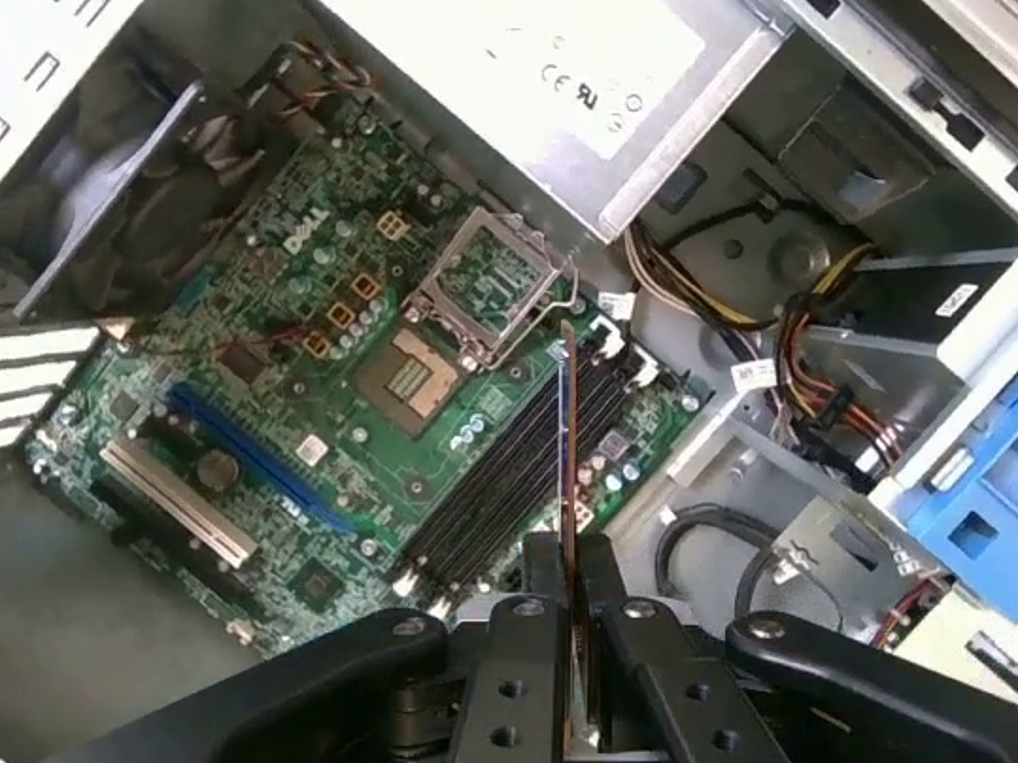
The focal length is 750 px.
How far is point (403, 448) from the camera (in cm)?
36.4
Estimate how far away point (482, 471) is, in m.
0.36
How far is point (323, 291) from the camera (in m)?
0.36
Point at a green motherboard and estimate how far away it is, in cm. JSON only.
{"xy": [293, 337], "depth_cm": 36.0}
